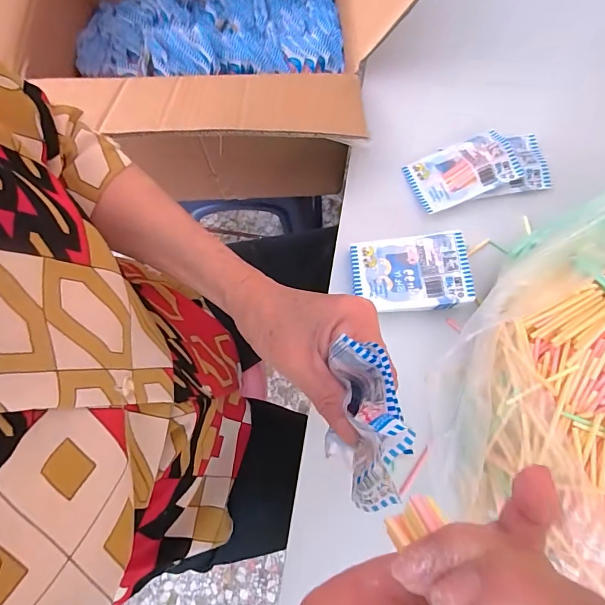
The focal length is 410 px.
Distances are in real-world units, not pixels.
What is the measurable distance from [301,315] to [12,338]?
14.8 centimetres

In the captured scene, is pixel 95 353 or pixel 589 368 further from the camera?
pixel 589 368

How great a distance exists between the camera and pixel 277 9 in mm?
629

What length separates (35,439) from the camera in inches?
8.00

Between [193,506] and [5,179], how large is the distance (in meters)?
0.35

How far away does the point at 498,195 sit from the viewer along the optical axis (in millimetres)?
431

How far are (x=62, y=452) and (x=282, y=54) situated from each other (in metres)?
0.60

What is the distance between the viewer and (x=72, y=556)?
8.08 inches

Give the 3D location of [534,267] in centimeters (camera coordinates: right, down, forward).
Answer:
(17.3, -2.6, 31.0)

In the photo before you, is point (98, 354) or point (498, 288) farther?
point (498, 288)

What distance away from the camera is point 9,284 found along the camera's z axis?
20.6 cm

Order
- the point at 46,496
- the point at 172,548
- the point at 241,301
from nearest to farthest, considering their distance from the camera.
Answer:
the point at 46,496, the point at 241,301, the point at 172,548

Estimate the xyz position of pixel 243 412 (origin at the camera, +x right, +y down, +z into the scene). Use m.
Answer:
(-0.071, 0.130, 0.493)

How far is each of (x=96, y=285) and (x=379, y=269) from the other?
24.3cm

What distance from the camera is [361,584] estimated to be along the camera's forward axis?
0.522 ft

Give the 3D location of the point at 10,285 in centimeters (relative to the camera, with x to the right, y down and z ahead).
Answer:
(-14.5, -0.9, 20.6)

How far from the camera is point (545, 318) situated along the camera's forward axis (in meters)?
0.35

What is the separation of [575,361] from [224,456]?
35.5 centimetres

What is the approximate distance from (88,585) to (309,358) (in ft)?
0.53

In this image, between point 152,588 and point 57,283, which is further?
point 152,588

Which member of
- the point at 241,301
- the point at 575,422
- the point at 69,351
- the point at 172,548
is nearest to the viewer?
the point at 69,351

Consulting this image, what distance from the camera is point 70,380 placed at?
0.719ft

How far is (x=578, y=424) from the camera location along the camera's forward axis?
312mm
